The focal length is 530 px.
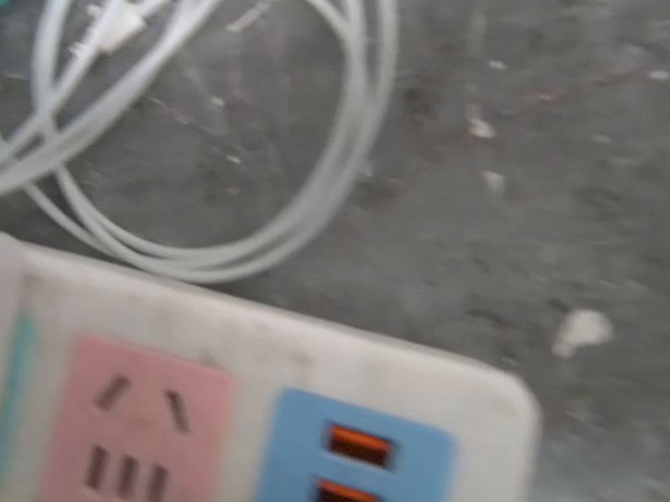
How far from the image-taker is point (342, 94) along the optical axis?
0.136m

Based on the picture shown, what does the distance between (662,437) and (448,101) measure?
88mm

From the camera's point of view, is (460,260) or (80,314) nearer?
(80,314)

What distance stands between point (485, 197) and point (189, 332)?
0.079 metres

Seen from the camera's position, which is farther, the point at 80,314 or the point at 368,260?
the point at 368,260

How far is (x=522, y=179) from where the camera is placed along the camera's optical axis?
0.138 m

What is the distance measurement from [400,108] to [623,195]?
2.18 inches

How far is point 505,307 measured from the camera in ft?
0.446

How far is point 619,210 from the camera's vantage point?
140 mm

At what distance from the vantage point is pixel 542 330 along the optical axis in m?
0.136

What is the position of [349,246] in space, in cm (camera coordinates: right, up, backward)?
(0.2, 0.1, -13.4)

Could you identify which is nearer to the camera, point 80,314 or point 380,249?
point 80,314

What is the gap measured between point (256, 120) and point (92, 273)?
0.057 meters

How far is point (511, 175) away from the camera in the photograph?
138 millimetres

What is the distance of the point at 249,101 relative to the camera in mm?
134

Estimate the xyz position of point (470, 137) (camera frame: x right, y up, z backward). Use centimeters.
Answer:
(3.1, 2.6, -13.8)

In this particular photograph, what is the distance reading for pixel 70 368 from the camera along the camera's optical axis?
96mm

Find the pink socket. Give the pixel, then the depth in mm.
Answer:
(137, 438), 97 mm
